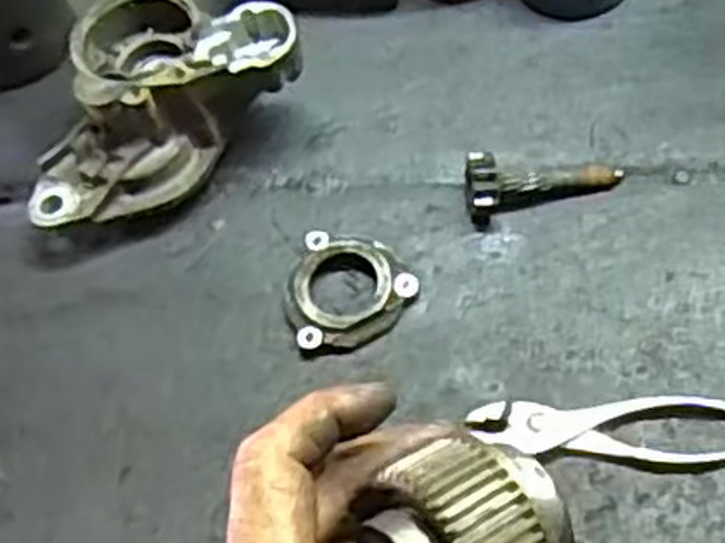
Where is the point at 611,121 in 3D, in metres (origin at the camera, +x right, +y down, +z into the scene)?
(0.170, -0.101, 0.698)

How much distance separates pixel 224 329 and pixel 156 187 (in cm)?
10.3

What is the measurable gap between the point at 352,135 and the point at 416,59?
7.8 cm

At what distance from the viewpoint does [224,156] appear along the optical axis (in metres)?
0.73

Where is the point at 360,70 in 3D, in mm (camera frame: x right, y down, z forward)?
(2, -144, 760)

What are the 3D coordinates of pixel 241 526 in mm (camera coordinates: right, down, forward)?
(-32, 71, 302)

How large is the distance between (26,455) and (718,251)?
0.44 meters

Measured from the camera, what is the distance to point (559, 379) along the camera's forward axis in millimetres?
617

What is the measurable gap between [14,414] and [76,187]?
0.15 meters

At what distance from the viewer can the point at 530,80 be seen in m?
0.73

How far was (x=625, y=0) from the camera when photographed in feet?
2.47

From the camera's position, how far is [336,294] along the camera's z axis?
669 millimetres

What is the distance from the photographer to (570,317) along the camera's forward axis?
2.089 feet

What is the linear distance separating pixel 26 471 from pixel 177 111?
0.770ft

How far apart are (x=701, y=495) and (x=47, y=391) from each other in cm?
40.1

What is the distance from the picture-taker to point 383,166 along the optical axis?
714 mm

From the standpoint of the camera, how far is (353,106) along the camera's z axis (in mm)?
742

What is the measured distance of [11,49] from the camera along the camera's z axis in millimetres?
765
